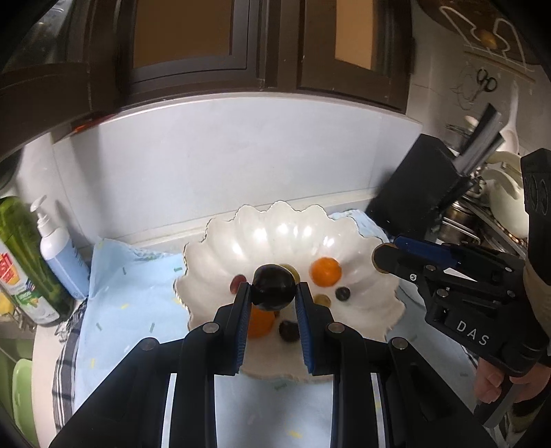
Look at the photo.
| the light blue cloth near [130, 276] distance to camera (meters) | 0.281 |
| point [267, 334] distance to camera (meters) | 0.229 |
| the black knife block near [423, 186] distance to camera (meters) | 0.291 |
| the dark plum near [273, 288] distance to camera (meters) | 0.112 |
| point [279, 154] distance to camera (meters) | 0.320 |
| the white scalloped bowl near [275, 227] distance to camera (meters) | 0.348 |
